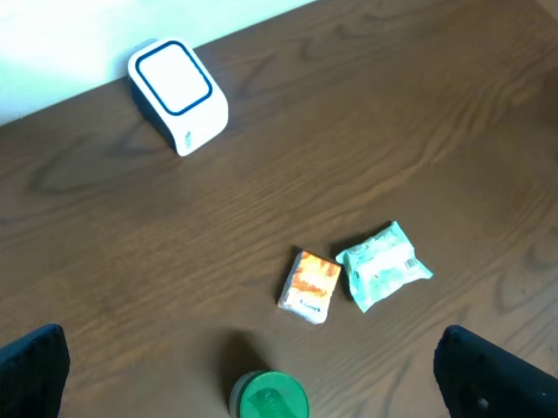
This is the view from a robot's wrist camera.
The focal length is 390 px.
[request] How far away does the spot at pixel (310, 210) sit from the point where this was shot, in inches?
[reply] 21.0in
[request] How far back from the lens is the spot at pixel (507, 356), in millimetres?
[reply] 79mm
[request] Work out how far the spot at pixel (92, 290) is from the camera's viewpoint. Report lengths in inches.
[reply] 16.9in
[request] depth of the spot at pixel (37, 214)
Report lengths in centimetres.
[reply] 44.6cm
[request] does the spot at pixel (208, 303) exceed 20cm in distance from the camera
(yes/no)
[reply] Yes
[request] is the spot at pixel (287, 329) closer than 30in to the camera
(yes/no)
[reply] Yes
